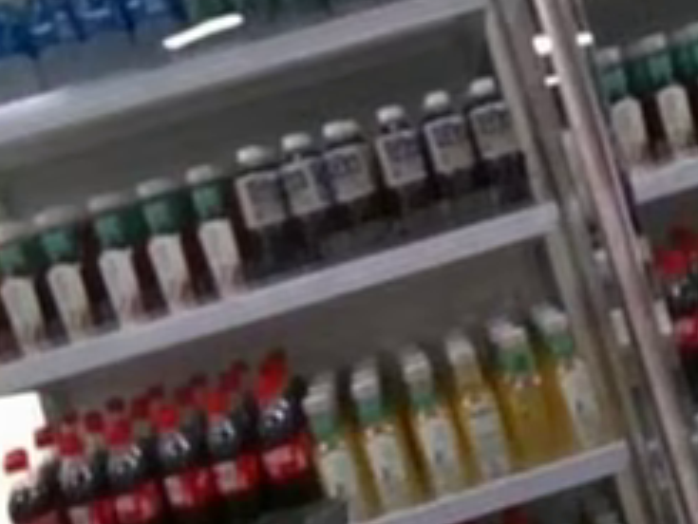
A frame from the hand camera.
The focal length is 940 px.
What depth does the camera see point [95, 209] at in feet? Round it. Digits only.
5
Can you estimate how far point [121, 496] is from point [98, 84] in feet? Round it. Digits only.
2
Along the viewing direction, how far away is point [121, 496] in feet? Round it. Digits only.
4
